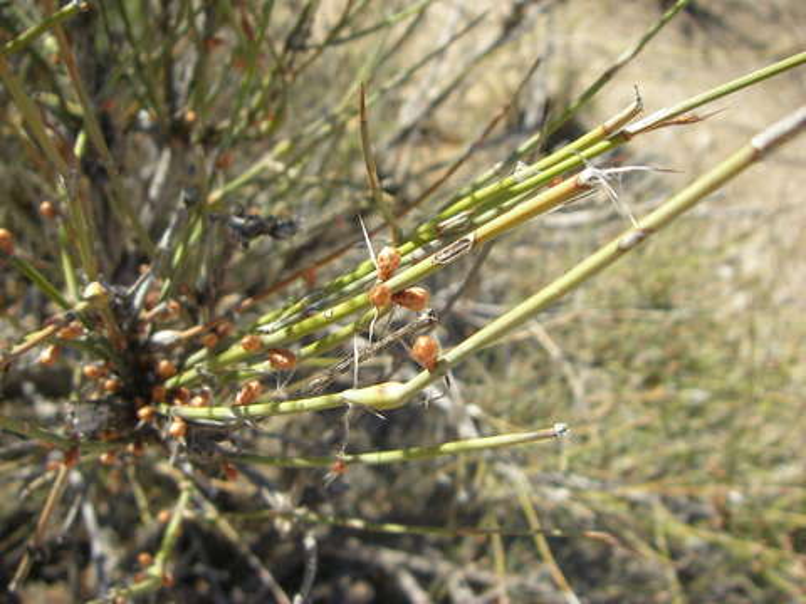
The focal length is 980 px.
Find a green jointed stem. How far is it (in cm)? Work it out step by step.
Position in the image: (408, 452)
Edges: (230, 458), (563, 432)
Apparent size = √((563 − 230)² + (458 − 432)²) = 334 px
True size ≈ 6.0 cm
Depth = focal length × true size ÷ apparent size = 980 × 6.0 ÷ 334 = 17.6 cm
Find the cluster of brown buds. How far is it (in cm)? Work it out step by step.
Position in the image: (403, 301)
Edges: (378, 254), (435, 368)
Apparent size = √((435 − 378)² + (368 − 254)²) = 127 px
True size ≈ 2.1 cm
Depth = focal length × true size ÷ apparent size = 980 × 2.1 ÷ 127 = 16.2 cm
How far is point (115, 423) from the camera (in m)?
0.242
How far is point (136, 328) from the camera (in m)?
0.242
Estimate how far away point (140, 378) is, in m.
0.242
